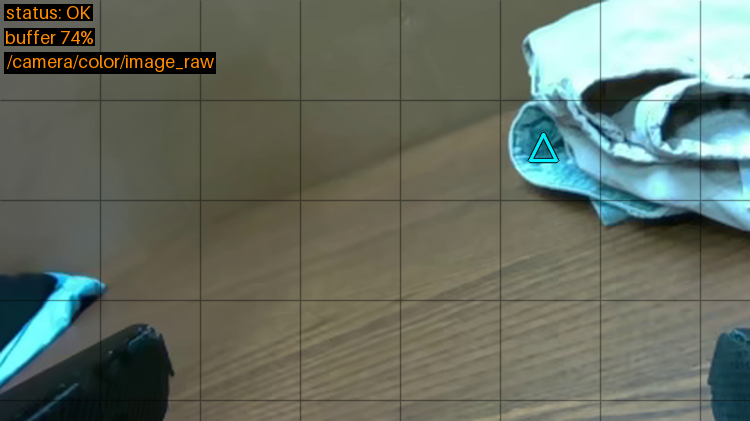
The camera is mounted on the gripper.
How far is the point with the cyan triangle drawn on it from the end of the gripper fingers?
Around 40.2cm to the point with the cyan triangle drawn on it.
